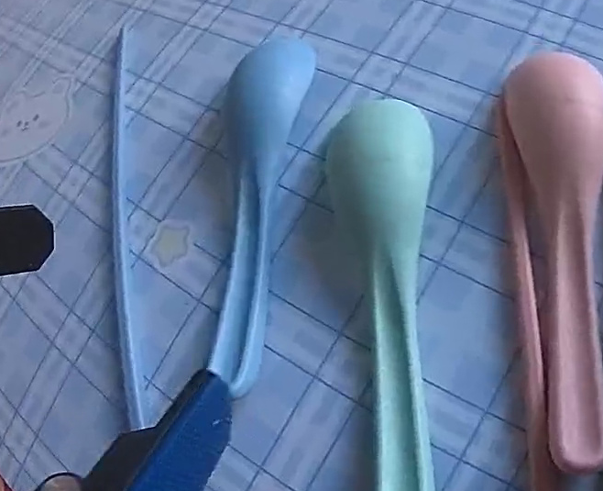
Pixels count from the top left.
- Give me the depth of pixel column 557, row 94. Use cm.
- Pixel column 557, row 94 appears at a camera distance of 16.2 cm.
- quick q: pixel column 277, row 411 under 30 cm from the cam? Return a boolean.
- True
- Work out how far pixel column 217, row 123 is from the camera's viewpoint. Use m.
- Along the camera's viewing axis, pixel column 217, row 123 is 0.227 m out.
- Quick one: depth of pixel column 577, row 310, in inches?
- From where the picture was taken, pixel column 577, row 310 is about 5.8 in away.
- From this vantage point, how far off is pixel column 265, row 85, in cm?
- Looking through the camera, pixel column 265, row 85 is about 20.3 cm away.
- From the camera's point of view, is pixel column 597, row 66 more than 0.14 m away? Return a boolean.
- True
